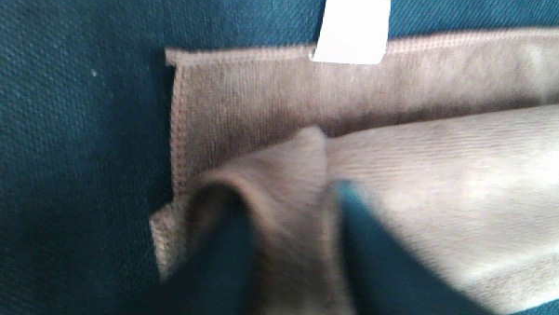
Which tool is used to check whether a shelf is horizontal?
A spirit level
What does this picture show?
A close, partly blurred view of a brownish-grey cloth with stitched edges, bunched up on a dark blue fabric surface.
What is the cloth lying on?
The cloth is lying on a dark blue fabric surface.
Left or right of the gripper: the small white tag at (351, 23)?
right
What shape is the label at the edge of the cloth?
Roughly rectangular
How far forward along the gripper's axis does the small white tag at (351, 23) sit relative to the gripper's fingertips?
8.4 cm
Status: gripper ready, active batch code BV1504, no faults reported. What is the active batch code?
BV1504
